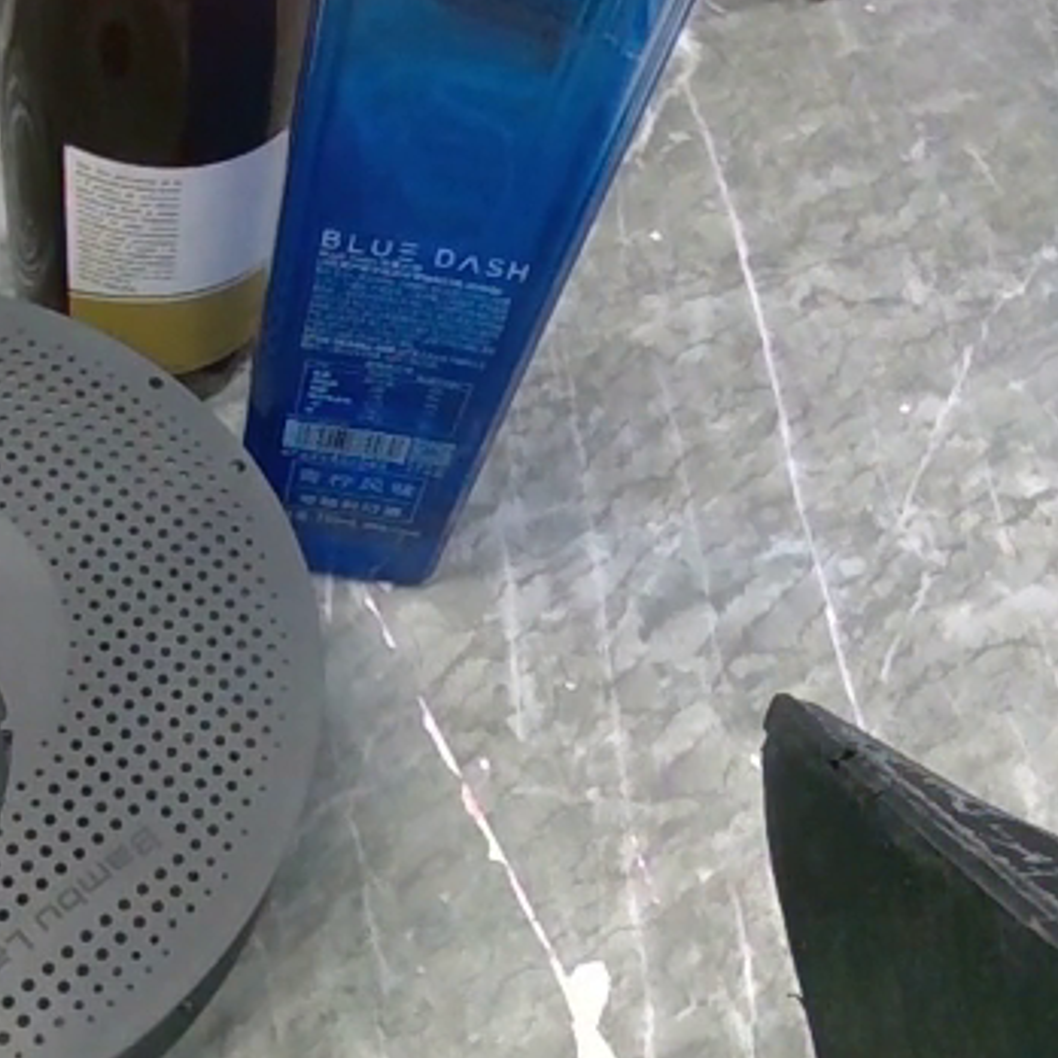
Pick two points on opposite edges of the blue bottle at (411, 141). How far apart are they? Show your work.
Real size ≈ 5.9 cm
Opposite edges: (302, 92), (588, 221)
Size in pixels = √((588 − 302)² + (221 − 92)²) = 314 px
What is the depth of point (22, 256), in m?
0.350
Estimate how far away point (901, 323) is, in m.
0.480
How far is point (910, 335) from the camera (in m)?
0.477
